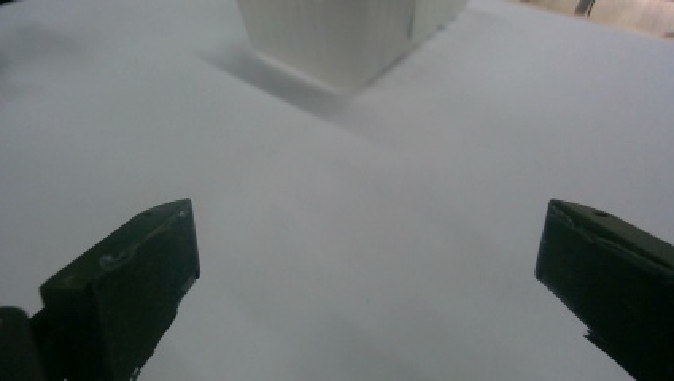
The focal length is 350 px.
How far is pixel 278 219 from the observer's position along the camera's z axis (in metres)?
0.209

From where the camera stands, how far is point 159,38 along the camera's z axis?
1.160 feet

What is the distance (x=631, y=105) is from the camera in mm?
264

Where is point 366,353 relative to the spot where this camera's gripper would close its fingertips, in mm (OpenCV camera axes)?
(5, 70, 48)

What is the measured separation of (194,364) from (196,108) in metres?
0.196

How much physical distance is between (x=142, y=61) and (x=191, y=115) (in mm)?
107

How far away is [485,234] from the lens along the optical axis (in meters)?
0.199

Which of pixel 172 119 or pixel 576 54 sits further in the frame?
pixel 576 54

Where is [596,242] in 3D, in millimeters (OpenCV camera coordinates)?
(53, 11, 70)

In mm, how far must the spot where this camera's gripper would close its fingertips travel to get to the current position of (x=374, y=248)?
87

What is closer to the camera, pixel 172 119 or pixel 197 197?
pixel 197 197

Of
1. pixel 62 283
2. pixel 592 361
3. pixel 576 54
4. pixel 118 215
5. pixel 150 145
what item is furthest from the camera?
pixel 576 54

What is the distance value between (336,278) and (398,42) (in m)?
0.203

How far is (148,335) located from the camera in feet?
0.218

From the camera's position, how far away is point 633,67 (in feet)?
0.972

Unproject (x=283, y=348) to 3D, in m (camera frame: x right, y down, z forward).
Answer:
(-0.025, 0.075, 0.163)

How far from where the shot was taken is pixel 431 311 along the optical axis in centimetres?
17.2

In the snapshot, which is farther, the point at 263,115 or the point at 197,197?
the point at 263,115

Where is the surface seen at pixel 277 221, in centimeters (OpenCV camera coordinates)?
(-3.5, 1.9, 20.8)

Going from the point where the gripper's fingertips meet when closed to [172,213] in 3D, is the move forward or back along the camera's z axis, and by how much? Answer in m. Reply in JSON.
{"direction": "back", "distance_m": 0.036}

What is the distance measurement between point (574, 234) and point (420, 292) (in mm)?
111

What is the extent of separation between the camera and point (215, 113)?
10.85 inches

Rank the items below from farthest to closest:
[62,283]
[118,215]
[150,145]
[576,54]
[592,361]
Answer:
[576,54] > [150,145] > [118,215] > [592,361] > [62,283]

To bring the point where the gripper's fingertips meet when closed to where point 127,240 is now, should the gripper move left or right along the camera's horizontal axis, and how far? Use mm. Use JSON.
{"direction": "left", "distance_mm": 48}

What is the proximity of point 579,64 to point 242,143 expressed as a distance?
0.977 feet

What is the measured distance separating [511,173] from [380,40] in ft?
0.440

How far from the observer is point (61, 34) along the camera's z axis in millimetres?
365
